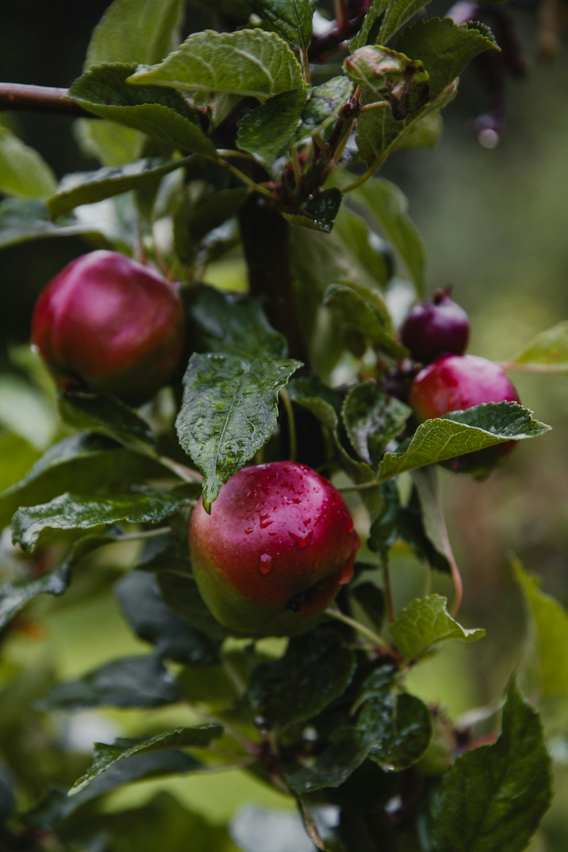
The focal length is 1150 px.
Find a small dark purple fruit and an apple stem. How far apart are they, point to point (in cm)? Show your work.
Small dark purple fruit: at (436, 328), depth ≈ 48.7 cm
Apple stem: at (289, 424), depth ≈ 44.1 cm
Offset across the image ≈ 7.4 cm
Depth offset = 48.7 - 44.1 = 4.6 cm
Total distance = √(offset across the image² + depth offset²) = √(7.4² + 4.6²) = 8.7 cm
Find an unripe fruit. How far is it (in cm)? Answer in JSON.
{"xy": [272, 548], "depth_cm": 40.5}
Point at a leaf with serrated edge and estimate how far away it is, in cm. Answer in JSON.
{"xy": [229, 66], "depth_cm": 38.9}
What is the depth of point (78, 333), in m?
0.466
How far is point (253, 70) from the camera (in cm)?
39.1
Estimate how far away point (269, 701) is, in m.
0.464
